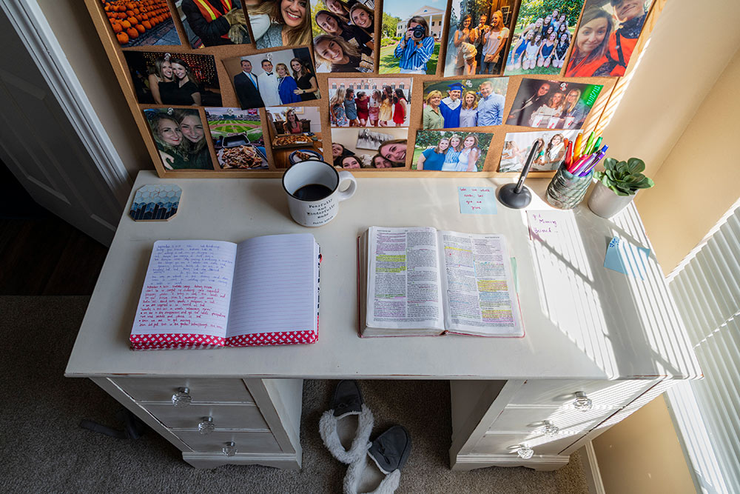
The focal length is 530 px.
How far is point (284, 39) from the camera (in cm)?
84.8
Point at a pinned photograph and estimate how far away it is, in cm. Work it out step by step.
Location: (553, 104)
Edges: (511, 109), (598, 96)
Size in pixels = √((598 − 511)² + (109 − 96)²) = 88 px
Physical size ≈ 15.5 cm
Depth = focal length × physical size ÷ size in pixels = 530 × 15.5 ÷ 88 = 93.4 cm
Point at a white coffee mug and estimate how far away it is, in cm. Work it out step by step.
Location: (315, 192)
Edges: (288, 203), (354, 176)
Size in pixels = √((354 − 288)² + (203 − 176)²) = 71 px
Physical size ≈ 13.0 cm
Depth = focal length × physical size ÷ size in pixels = 530 × 13.0 ÷ 71 = 97.0 cm
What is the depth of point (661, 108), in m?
0.95
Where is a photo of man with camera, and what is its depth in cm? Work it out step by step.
Location: (415, 47)
Edges: (410, 73), (420, 16)
Size in pixels = √((420 − 410)² + (73 − 16)²) = 58 px
Physical size ≈ 9.4 cm
Depth = focal length × physical size ÷ size in pixels = 530 × 9.4 ÷ 58 = 85.9 cm
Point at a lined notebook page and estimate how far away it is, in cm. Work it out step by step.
Location: (186, 288)
Edges: (149, 334), (225, 242)
Size in pixels = √((225 − 149)² + (334 − 242)²) = 119 px
Physical size ≈ 19.5 cm
Depth = focal length × physical size ÷ size in pixels = 530 × 19.5 ÷ 119 = 86.8 cm
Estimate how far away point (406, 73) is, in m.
0.89
